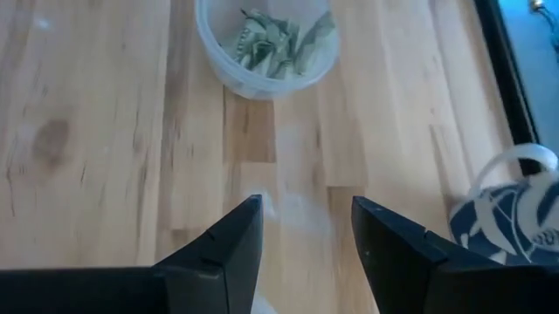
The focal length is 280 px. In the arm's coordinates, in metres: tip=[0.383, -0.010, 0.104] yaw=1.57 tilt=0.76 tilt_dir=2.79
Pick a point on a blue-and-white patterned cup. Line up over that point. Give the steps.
Blue-and-white patterned cup: pixel (512, 214)
Going straight down, the gripper lands at: (248, 231)
Offset right in the picture: about 0.195 m
Offset up in the picture: about 0.014 m
Picture right, in the arm's axes = (cos(yaw), sin(yaw)) = (cos(1.57), sin(1.57)) = (0.001, 1.000)
Picture up, in the arm's axes = (-sin(yaw), cos(yaw)) = (-1.000, 0.001)
Move = offset right * picture right + offset up * picture up = 0.195 * (0.001, 1.000) + 0.014 * (-1.000, 0.001) = (-0.014, 0.195) m
Goal = tip + move = (0.383, -0.010) + (-0.014, 0.195) = (0.369, 0.185) m
Distance to move = sqrt((-0.014)^2 + 0.195^2) = 0.196 m
Lined up before the move (within 0.02 m)? 0.196 >= 0.02, so no
